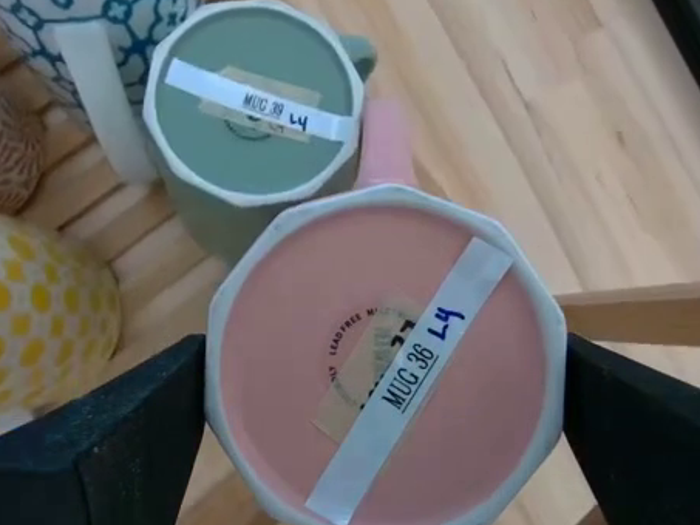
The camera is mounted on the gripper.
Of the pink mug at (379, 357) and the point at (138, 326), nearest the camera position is the pink mug at (379, 357).
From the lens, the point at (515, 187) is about 0.29 metres away.
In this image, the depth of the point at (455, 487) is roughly 0.09 metres.
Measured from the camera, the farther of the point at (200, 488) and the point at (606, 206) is the point at (606, 206).
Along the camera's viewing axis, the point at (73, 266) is 0.19 metres out.
